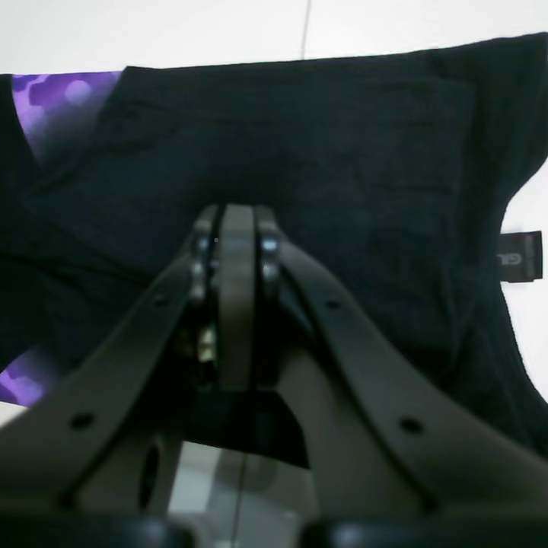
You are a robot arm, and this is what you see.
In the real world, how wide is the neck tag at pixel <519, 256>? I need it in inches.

0.7in

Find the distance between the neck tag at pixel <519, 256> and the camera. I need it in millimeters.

178mm

